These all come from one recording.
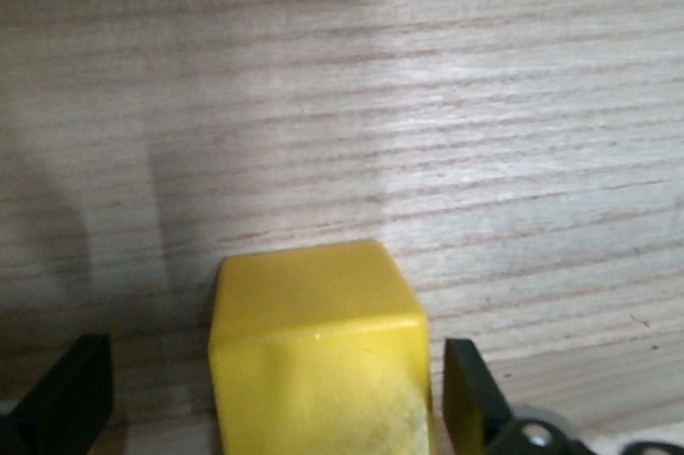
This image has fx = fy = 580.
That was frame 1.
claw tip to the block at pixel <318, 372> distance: 36 mm
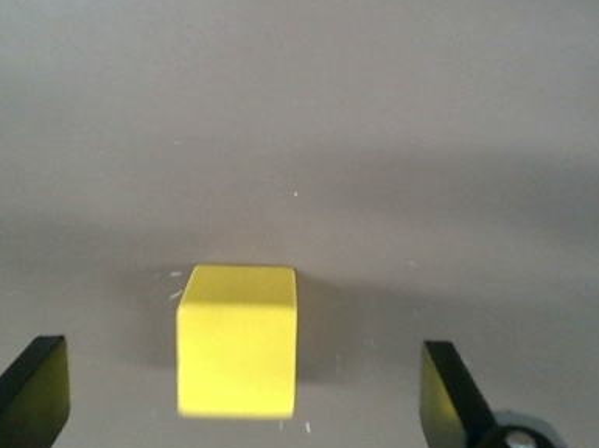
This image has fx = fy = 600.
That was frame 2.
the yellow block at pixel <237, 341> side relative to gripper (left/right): left
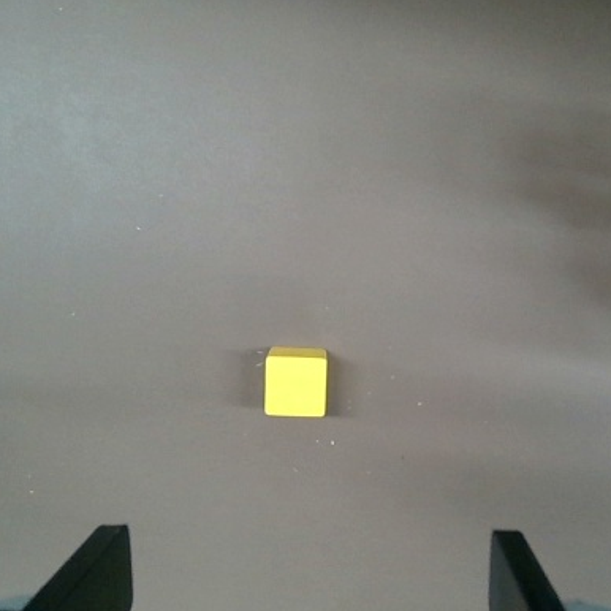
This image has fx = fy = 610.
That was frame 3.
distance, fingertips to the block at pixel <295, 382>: 340 mm
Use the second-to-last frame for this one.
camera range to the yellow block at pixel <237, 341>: 247 mm
